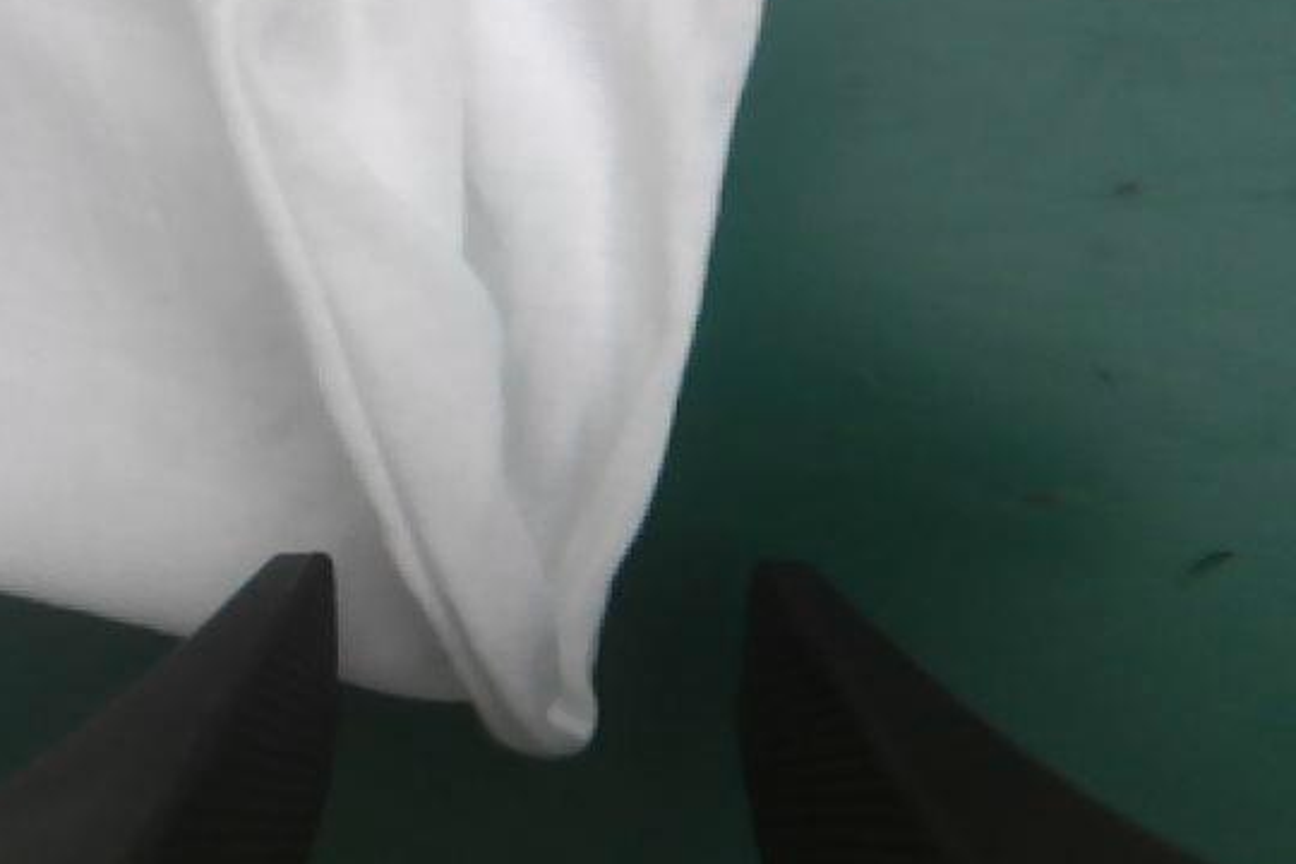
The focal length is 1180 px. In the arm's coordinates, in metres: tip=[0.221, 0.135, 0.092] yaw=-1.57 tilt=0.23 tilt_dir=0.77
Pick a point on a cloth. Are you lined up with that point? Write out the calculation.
Cloth: at (243, 169)
Spot straight below the gripper: (546, 617)
Offset right in the image ~ -0.033 m
Offset up in the image ~ 0.047 m
Image right, in the arm's axes = (cos(yaw), sin(yaw)) = (cos(-1.57), sin(-1.57)) = (0.001, -1.000)
Image up, in the arm's axes = (-sin(yaw), cos(yaw)) = (1.000, 0.001)
Move = offset right * image right + offset up * image up = -0.033 * (0.001, -1.000) + 0.047 * (1.000, 0.001) = (0.047, 0.033) m
Target = tip + move = (0.221, 0.135) + (0.047, 0.033) = (0.268, 0.168) m
Distance to move = sqrt(0.047**2 + 0.033**2) = 0.057 m
Lined up (within 0.02 m)? 0.057 >= 0.02, so no
